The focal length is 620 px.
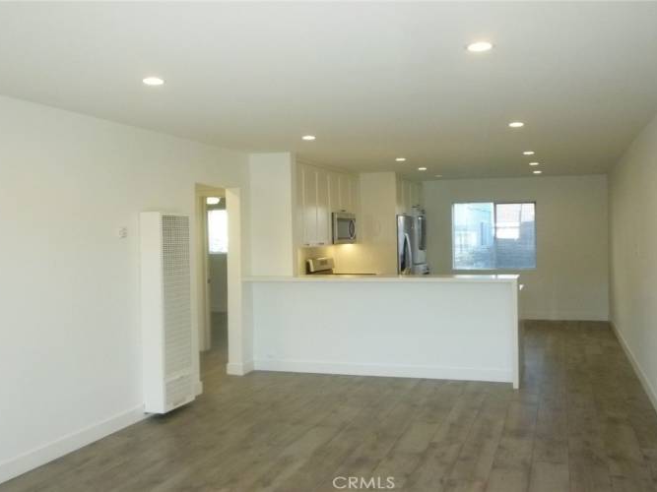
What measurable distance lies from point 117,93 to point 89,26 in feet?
3.93

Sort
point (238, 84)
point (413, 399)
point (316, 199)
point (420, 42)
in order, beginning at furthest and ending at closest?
point (316, 199), point (413, 399), point (238, 84), point (420, 42)

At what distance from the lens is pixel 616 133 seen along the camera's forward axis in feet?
17.8

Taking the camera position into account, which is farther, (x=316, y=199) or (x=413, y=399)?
(x=316, y=199)

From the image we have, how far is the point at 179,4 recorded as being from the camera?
2351 millimetres

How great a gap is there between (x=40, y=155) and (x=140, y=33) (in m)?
1.72

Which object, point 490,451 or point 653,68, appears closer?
point 653,68

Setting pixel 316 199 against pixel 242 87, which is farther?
pixel 316 199

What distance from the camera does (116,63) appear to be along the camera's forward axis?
310cm

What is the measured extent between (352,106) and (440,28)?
1.57 m

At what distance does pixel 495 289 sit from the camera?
19.0 ft

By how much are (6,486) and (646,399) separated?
4655 millimetres

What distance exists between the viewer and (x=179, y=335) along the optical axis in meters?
5.02

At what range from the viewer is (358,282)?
246 inches

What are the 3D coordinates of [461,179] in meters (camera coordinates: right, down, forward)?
(2.15, -1.07, 9.89)

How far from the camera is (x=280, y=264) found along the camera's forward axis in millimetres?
6402

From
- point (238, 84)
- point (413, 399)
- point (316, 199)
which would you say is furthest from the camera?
point (316, 199)

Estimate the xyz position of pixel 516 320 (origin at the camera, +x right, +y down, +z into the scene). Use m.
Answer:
(1.74, 0.69, 5.63)

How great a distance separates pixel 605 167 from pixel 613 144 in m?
2.48

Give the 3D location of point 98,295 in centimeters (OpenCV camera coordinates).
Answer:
(-165, 36, 446)

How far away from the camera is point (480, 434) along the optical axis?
4.26 metres

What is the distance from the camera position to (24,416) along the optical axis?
385 centimetres

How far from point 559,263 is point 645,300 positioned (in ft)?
14.9
